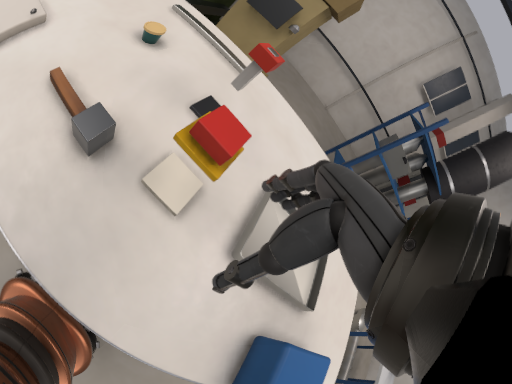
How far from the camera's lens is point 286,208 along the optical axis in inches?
7.43

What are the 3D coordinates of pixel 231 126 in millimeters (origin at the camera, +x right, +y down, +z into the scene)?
(-29, -78, 223)

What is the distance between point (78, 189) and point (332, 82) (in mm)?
5089

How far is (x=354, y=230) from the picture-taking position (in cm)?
6.4

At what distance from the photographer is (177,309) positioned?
0.898 feet

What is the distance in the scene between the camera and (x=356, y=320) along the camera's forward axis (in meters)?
2.09

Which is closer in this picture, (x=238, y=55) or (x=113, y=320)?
(x=113, y=320)

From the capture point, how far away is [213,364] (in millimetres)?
265

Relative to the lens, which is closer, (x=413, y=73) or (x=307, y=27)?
(x=307, y=27)

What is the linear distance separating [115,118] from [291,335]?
65.5cm

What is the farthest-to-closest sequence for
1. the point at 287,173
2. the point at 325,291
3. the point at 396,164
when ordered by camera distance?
1. the point at 396,164
2. the point at 325,291
3. the point at 287,173

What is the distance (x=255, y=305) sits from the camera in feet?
1.25

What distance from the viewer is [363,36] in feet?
9.51

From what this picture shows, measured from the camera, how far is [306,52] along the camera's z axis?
146.69 inches

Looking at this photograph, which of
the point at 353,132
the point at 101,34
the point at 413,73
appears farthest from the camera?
the point at 353,132

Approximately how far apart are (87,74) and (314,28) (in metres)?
2.48

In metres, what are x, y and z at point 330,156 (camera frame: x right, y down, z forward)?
(1.382, -0.659, 3.395)

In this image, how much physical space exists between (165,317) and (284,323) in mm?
303

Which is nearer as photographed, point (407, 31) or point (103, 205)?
point (103, 205)

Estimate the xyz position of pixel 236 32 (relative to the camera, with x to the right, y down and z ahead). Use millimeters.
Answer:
(-210, -1719, 1600)

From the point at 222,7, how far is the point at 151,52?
2.20 m

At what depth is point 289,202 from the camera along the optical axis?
7.30 inches

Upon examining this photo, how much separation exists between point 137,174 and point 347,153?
4.85 m
